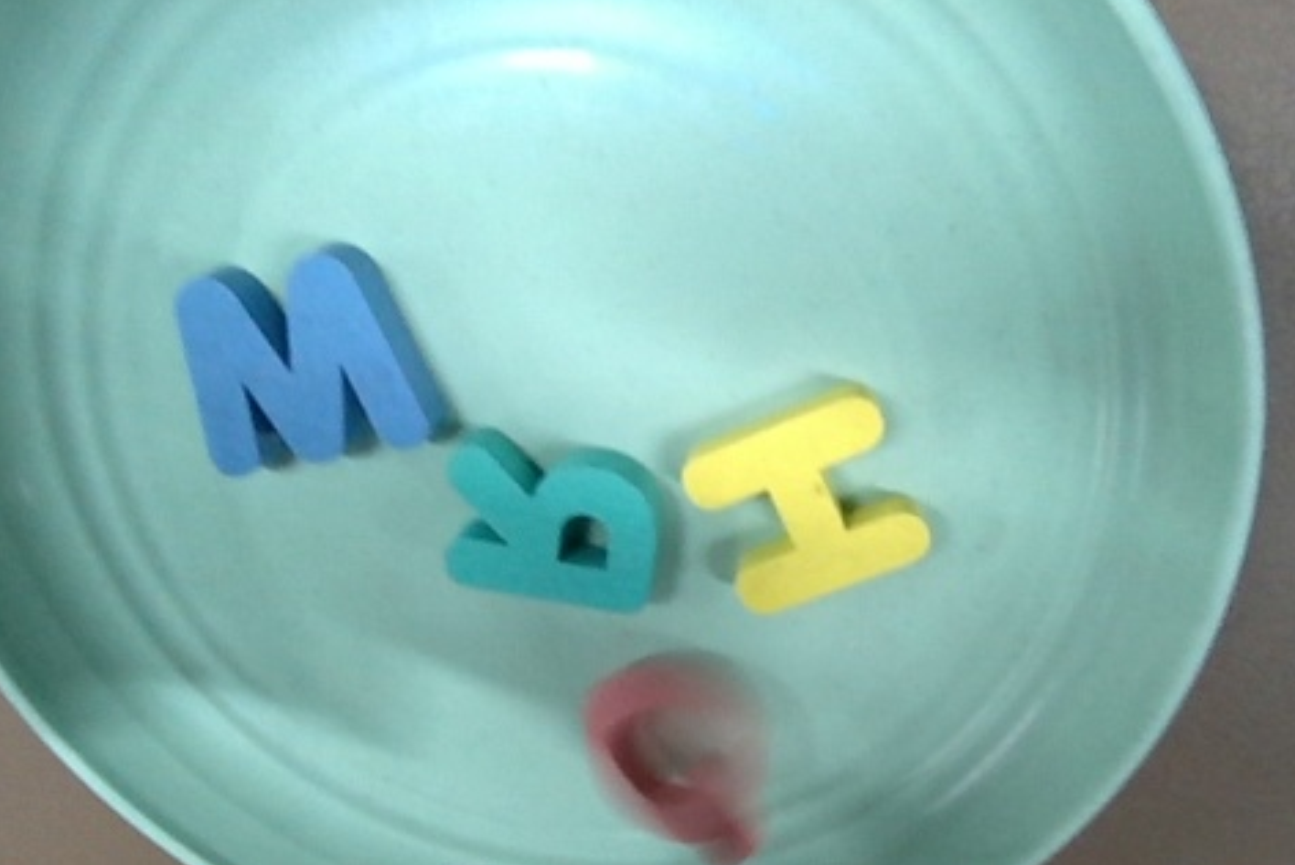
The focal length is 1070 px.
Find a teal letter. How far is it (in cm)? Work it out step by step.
Location: (563, 517)
Opposite edges: (469, 506), (661, 540)
Size in pixels = √((661 − 469)² + (540 − 506)²) = 195 px
True size ≈ 3.1 cm
Distance from the camera = focal length × true size ÷ size in pixels = 1070 × 3.1 ÷ 195 = 17.0 cm
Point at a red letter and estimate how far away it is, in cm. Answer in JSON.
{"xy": [679, 764], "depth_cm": 19.9}
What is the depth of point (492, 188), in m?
0.157
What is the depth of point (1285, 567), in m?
0.176
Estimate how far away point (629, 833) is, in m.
0.206
